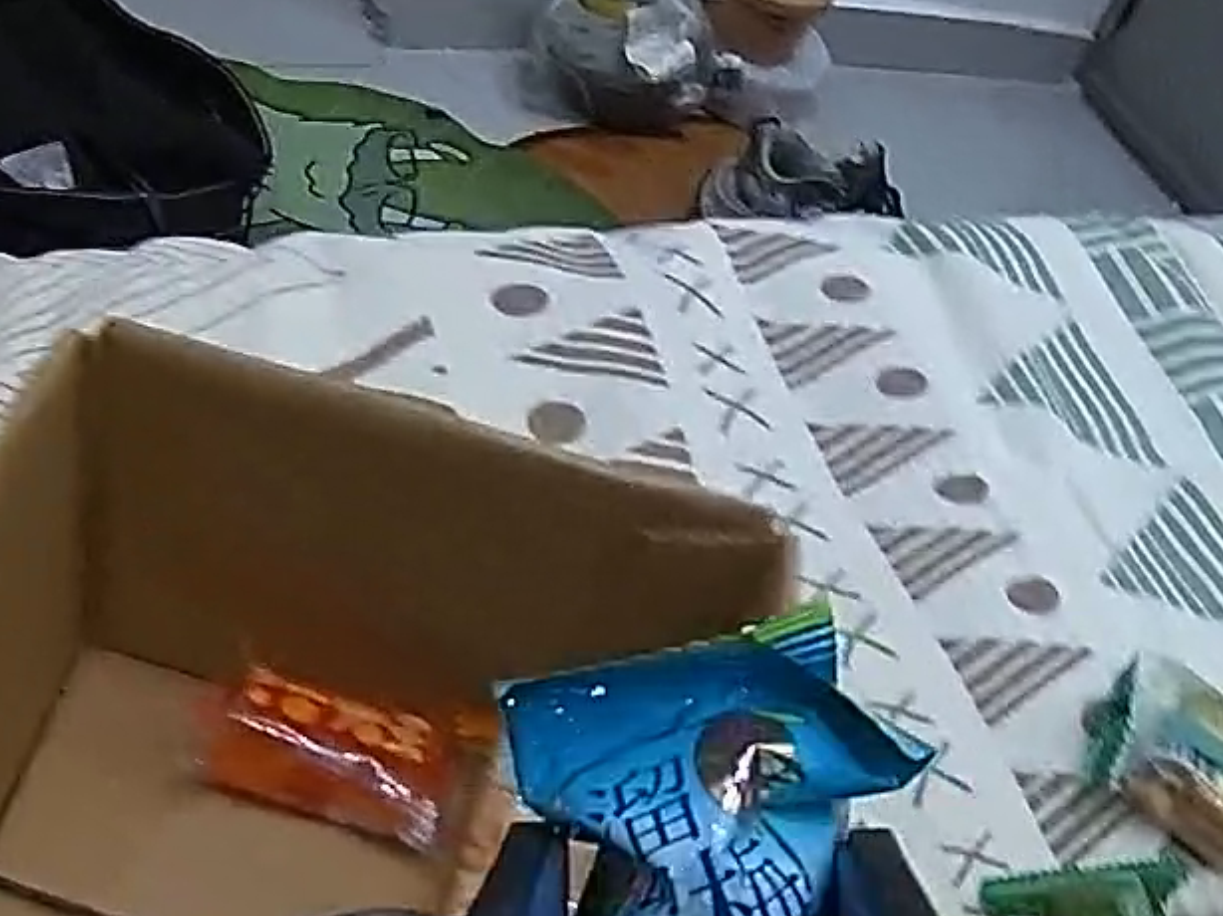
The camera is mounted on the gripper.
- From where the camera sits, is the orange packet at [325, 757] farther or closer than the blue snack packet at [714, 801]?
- Farther
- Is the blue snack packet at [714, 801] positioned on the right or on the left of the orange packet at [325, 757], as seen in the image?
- Right
